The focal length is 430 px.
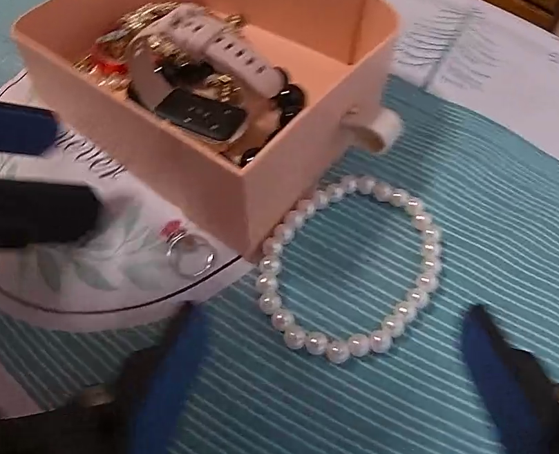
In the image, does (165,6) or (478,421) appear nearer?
(478,421)

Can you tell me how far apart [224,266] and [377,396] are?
0.238 ft

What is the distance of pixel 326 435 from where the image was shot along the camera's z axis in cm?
12.5

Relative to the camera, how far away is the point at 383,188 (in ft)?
0.587

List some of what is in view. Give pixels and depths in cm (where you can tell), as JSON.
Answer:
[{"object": "white pearl bracelet", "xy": [354, 275]}, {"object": "pink-strapped watch", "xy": [211, 61], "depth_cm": 15.2}, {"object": "pink stone", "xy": [186, 252], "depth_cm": 16.1}, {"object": "pink box", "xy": [314, 158], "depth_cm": 16.5}]

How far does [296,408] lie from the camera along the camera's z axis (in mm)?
130

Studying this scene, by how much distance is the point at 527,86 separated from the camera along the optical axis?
23.2 centimetres

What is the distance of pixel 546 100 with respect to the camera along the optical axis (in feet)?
0.738

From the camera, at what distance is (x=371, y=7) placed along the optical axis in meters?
0.190

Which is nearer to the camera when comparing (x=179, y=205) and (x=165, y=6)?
(x=179, y=205)

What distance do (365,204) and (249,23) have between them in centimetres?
14.9

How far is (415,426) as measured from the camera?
4.94 inches

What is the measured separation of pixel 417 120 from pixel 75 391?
19.9 cm

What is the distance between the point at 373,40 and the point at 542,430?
190 millimetres

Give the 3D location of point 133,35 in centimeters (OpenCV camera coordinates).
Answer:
(-8.5, -10.5, 21.1)

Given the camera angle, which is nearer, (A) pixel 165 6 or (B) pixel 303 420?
(B) pixel 303 420

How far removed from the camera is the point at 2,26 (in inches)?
10.38

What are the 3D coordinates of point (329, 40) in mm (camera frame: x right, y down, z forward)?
(26, -105, 221)
